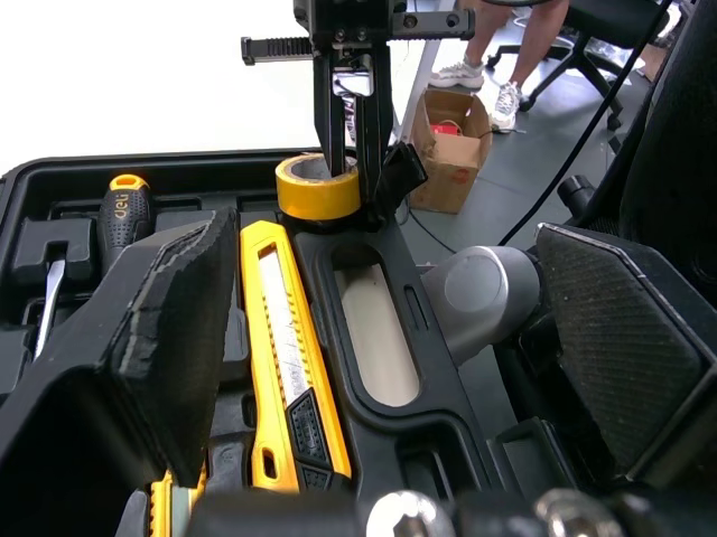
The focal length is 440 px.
How much distance lies between the point at (x=354, y=490) and the point at (x=132, y=176), point to point? (in millimeters) Roughly is fine. Just the number. -> 208
Which of the two, the point at (x=194, y=233) or the point at (x=132, y=176), is further from the camera? -> point at (x=132, y=176)
how far away is the point at (x=117, y=229) from the point at (x=664, y=463)
(in millimeters) Roughly is fine. Just the number. -> 236
